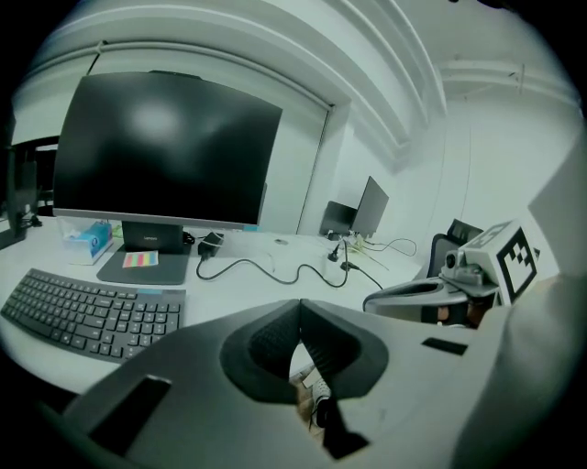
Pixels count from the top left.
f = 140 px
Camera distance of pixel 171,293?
182 mm.
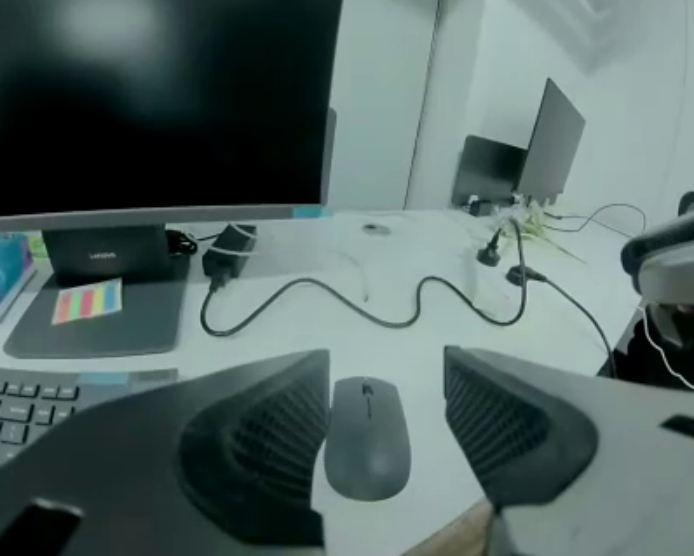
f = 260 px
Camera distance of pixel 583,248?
622 mm.
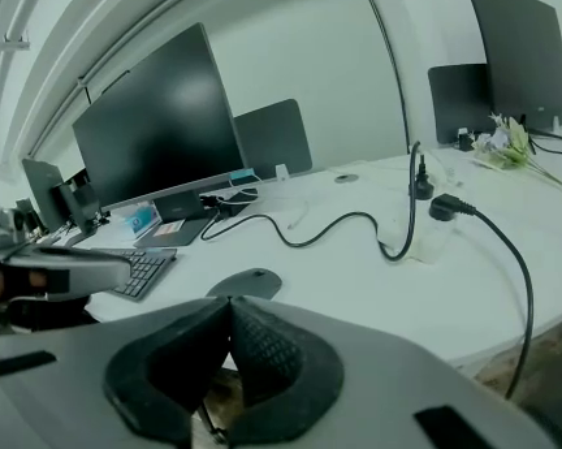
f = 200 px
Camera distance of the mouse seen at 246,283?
262 mm.
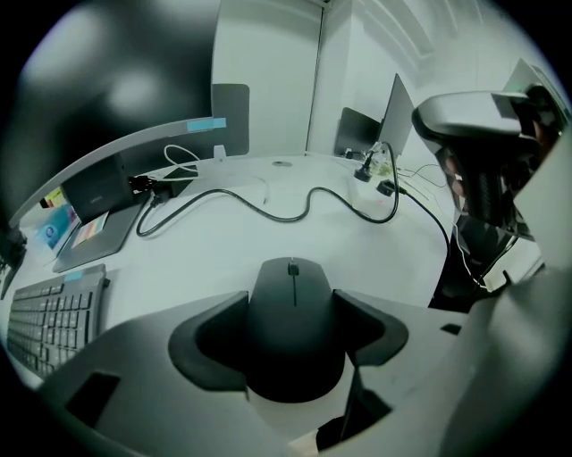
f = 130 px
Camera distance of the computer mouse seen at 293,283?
107 mm.
